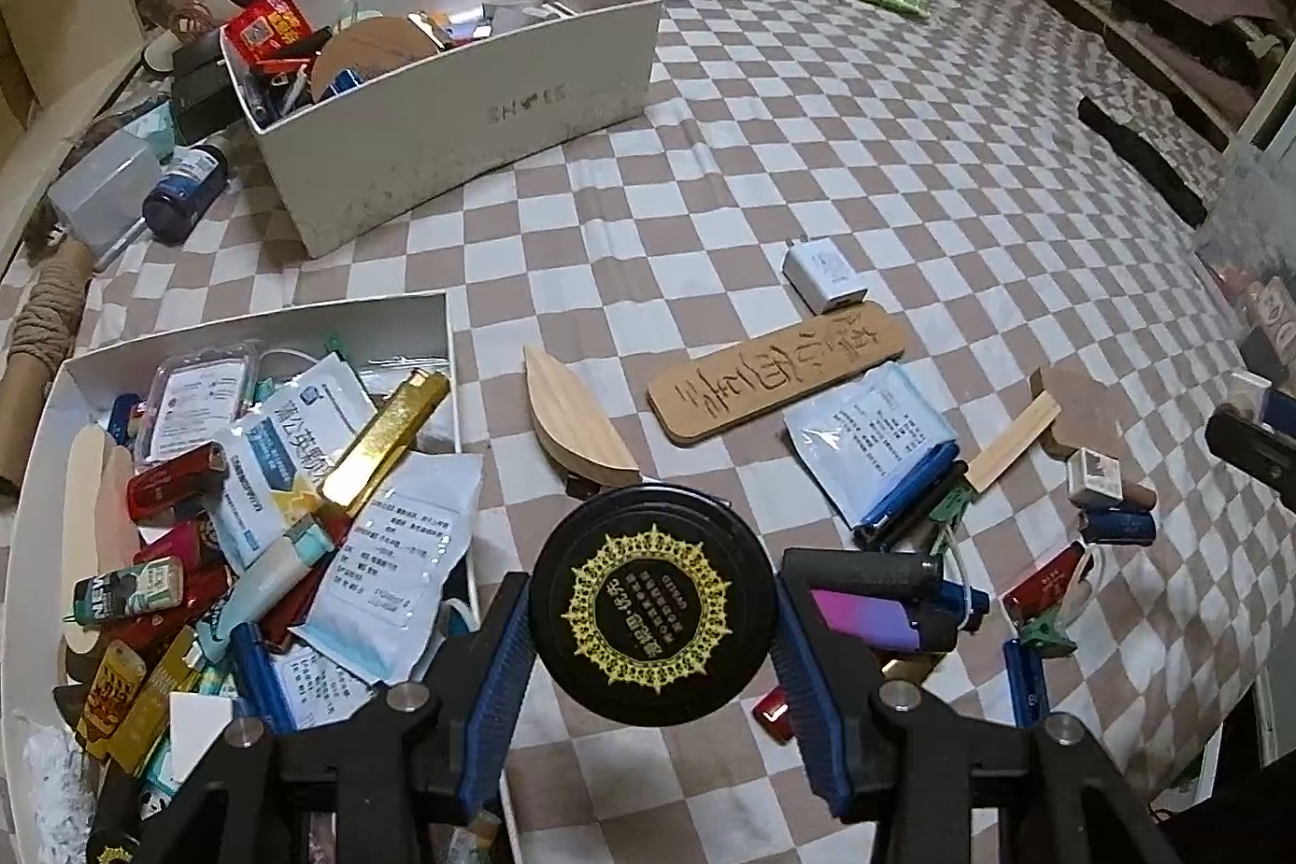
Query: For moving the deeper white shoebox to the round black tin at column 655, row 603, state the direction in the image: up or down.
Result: Down.
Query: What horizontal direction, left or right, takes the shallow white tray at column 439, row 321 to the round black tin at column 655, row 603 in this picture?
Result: Right.
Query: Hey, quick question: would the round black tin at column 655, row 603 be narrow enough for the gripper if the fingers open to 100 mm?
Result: Yes.
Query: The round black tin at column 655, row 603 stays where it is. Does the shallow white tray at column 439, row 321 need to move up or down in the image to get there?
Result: Down.
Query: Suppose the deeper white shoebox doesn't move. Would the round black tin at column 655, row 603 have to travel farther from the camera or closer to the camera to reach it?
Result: Farther.
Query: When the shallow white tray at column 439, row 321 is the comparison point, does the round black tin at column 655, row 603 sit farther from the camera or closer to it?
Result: Closer.
